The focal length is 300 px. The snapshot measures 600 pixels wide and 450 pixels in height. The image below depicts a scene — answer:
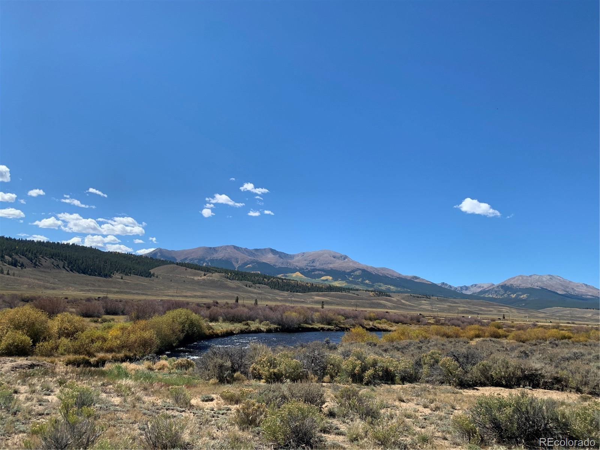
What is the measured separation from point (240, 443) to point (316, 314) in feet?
204

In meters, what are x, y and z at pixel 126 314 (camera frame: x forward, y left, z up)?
(48.62, 28.33, -14.64)

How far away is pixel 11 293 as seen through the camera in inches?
2303

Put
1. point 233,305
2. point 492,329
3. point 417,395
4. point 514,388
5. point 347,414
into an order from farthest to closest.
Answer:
1. point 233,305
2. point 492,329
3. point 514,388
4. point 417,395
5. point 347,414

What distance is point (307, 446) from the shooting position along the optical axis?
7.25 m

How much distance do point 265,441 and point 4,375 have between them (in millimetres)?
11952

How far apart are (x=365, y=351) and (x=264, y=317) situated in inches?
1601

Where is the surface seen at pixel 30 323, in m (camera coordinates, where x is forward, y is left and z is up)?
(21.08, 19.12, -7.01)

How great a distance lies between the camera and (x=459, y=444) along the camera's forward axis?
7.58 metres

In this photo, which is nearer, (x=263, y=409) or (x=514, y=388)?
(x=263, y=409)

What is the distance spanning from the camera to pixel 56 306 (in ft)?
127

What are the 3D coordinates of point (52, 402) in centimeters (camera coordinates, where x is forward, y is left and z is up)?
(916, 764, -547)

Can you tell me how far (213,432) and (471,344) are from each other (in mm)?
30930

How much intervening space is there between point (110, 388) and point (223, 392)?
4.42 metres

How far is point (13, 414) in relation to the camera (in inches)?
309

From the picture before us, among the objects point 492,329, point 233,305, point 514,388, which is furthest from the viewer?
point 233,305

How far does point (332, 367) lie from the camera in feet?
56.5

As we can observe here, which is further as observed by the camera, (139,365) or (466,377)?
(139,365)

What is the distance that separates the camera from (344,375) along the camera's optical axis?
16.4m

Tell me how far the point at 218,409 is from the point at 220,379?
6664mm

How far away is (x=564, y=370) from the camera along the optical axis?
50.9 feet

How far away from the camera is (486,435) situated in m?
7.87
